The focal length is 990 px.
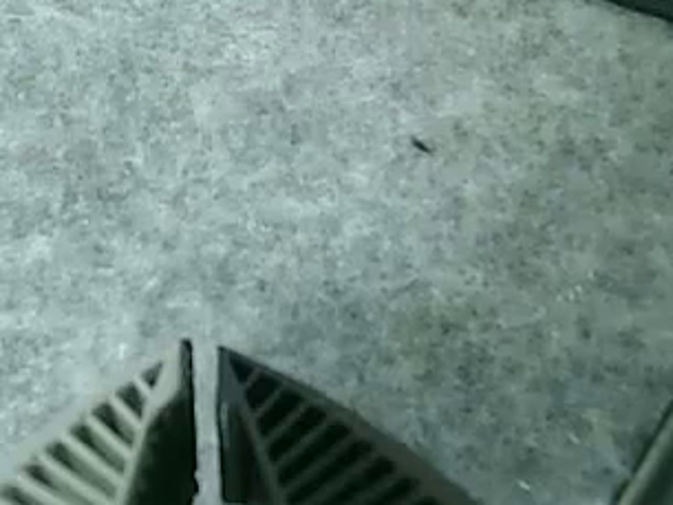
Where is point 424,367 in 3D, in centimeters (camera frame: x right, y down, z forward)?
(1.4, 1.8, 15.6)

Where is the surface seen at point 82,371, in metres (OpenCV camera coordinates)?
(-0.040, 0.019, 0.158)

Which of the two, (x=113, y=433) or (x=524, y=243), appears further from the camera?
(x=524, y=243)

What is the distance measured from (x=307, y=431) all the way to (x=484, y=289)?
5.7cm

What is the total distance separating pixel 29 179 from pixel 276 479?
8.8cm

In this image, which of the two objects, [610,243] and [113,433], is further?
[610,243]

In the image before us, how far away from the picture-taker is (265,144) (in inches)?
6.53

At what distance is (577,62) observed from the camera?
0.166 m

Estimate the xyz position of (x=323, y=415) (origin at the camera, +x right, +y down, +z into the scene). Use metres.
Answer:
(-0.001, 0.018, 0.110)

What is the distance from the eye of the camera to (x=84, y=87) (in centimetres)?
17.0

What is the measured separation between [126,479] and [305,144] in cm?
8.1

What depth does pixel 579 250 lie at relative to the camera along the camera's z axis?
159 mm

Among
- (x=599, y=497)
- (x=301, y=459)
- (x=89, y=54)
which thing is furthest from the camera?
(x=89, y=54)

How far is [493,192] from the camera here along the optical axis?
162 mm

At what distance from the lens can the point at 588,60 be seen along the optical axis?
6.55 inches

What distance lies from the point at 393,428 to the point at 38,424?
0.056 metres

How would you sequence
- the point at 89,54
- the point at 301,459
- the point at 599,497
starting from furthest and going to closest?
the point at 89,54, the point at 599,497, the point at 301,459

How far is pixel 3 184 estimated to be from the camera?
0.548 feet

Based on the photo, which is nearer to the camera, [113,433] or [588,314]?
[113,433]

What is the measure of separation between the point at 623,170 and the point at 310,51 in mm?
55

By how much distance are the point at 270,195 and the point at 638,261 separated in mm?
59

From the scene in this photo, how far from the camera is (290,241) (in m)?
0.162

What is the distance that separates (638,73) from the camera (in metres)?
0.165
